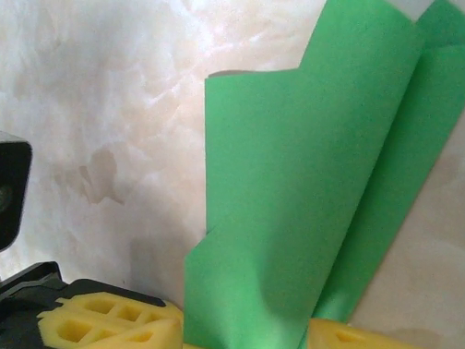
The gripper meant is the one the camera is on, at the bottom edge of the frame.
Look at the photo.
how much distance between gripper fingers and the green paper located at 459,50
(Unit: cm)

8 centimeters

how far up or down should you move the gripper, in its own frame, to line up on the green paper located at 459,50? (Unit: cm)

7 centimeters up

